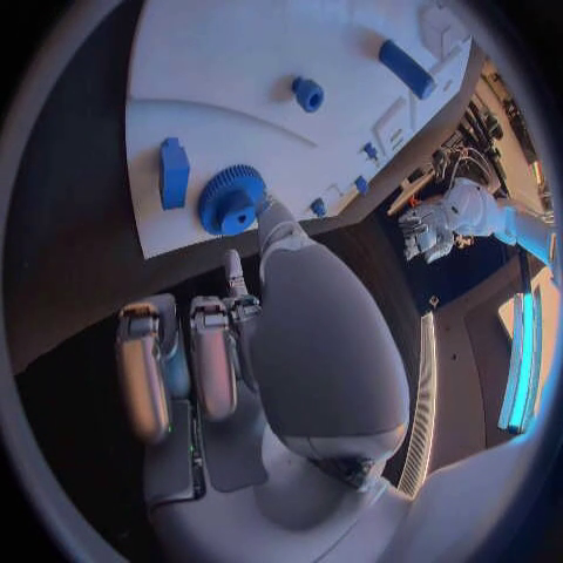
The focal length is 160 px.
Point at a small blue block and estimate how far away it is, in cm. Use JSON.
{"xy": [175, 164], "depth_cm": 5.4}
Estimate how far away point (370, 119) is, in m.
0.12
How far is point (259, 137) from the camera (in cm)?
9.0
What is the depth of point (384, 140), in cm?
15.6
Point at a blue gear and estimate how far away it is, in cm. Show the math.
Location: (228, 204)
Endpoints: (216, 233), (245, 165)
Size in the image = √((245 − 216)² + (233 − 165)²) = 74 px
Physical size ≈ 5.3 cm
Distance from the camera = focal length × physical size ÷ size in the image = 160 × 5.3 ÷ 74 = 11.5 cm
